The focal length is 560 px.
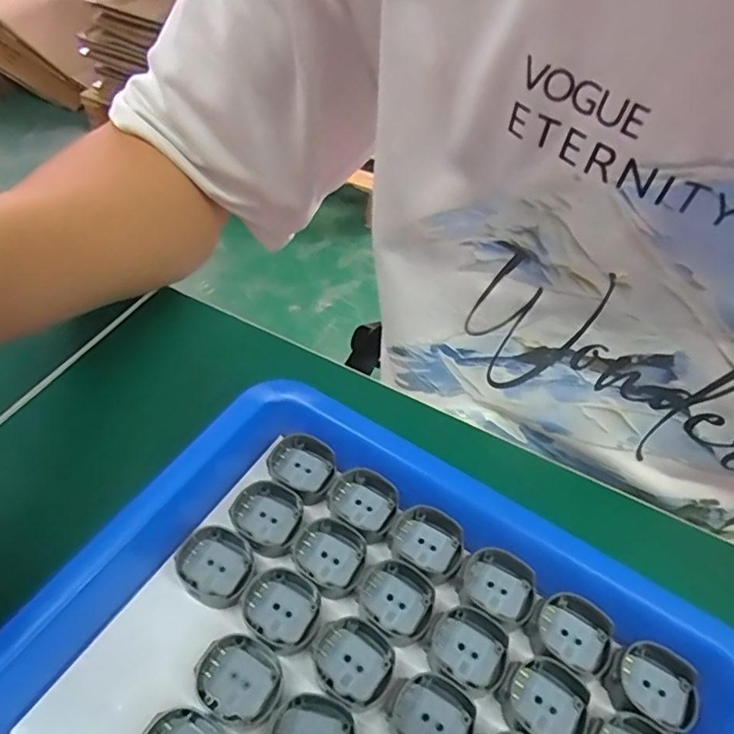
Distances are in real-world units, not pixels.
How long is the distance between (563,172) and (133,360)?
0.725ft

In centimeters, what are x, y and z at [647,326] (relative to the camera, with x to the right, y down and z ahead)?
(11.6, -1.6, 23.2)

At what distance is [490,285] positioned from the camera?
0.860 ft

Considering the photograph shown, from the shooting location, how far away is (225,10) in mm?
253

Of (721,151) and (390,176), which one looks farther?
(390,176)

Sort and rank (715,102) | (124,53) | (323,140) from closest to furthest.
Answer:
1. (715,102)
2. (323,140)
3. (124,53)

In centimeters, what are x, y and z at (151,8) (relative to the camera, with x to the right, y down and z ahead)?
(-63.4, -105.2, 166.4)

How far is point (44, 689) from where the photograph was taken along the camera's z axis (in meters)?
0.183

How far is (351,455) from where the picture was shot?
23.5cm

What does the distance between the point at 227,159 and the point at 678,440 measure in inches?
10.03

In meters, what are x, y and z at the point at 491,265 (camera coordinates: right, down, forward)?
(0.057, -0.046, 0.257)

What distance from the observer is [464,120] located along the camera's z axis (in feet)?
0.731

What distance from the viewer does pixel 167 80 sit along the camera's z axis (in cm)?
27.9

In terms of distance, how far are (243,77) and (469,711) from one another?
0.914ft

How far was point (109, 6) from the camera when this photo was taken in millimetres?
1544

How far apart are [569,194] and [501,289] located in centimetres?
5.7

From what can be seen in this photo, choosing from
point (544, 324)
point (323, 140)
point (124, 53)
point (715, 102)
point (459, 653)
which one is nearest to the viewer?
point (715, 102)

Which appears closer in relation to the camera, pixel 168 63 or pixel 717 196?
pixel 717 196

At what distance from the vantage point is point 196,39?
0.266 meters

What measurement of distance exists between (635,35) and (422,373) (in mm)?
162

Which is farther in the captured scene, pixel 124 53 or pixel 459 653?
pixel 124 53

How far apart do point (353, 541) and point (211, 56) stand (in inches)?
9.03

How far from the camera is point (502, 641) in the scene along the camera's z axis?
0.196 m
